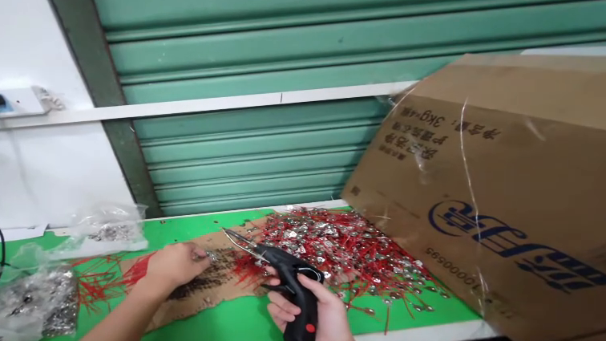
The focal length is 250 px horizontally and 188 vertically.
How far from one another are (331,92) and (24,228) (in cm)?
81.7

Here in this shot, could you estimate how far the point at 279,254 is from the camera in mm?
387

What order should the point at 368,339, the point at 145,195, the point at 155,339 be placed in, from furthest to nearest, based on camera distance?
the point at 145,195 > the point at 368,339 > the point at 155,339

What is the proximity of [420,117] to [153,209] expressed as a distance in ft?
1.915

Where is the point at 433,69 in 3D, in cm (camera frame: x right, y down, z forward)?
(20.3, -22.7, 61.7)

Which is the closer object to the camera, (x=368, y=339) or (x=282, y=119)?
(x=368, y=339)

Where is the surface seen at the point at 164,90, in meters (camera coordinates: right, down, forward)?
(-0.236, -0.195, 0.424)

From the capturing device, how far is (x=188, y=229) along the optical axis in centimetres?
53.0

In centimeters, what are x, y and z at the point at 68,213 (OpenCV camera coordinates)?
(-55.1, 12.6, 44.7)

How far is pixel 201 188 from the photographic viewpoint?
1.992 feet

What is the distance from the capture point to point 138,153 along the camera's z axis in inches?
17.73

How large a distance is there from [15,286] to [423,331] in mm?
681

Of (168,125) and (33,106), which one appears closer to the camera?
(33,106)

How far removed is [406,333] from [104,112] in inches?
26.18

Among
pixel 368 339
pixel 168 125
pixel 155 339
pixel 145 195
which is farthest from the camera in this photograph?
pixel 145 195

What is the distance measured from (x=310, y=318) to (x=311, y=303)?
0.082ft

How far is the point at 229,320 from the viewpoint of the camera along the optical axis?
339mm

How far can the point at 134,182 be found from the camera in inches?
18.93

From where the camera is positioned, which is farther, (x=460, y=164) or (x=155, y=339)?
(x=460, y=164)

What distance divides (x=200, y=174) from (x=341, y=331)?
46.2cm

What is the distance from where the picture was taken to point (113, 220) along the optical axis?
0.467m

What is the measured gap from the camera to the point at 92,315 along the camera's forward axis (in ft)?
0.918

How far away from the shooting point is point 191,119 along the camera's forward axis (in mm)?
475
